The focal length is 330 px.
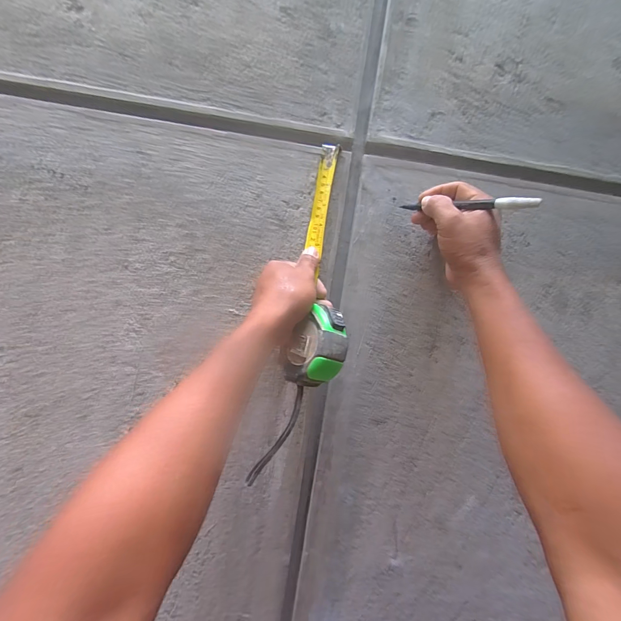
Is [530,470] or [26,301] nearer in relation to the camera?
[530,470]

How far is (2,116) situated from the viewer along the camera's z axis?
39.8cm

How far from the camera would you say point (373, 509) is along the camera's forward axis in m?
0.453

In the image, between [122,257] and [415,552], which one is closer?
[122,257]

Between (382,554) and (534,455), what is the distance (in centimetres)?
31.8

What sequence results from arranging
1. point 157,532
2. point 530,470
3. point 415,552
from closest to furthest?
point 157,532 → point 530,470 → point 415,552

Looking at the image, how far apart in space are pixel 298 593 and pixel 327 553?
7.4cm

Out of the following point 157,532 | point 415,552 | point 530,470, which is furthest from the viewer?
point 415,552

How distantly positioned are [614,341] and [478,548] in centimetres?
34.3

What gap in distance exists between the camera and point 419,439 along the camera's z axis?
45.0 cm

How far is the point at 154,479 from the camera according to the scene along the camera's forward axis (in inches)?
8.04

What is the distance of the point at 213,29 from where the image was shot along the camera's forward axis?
397mm

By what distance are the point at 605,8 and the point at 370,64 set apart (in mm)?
297

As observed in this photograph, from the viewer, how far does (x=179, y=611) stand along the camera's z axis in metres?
0.448

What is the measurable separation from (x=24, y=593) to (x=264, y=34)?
536 millimetres

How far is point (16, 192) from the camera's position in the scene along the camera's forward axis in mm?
405

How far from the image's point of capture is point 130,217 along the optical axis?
41.2cm

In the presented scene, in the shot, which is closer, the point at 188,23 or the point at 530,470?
the point at 530,470

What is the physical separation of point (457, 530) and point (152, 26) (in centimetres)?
76.4

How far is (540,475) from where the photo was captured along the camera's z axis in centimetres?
24.3

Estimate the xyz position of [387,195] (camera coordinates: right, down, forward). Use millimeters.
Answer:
(98, -146, 419)

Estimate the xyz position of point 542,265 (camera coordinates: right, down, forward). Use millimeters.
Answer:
(306, -59, 434)

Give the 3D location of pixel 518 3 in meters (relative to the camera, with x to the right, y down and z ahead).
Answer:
(0.254, -0.375, 0.402)
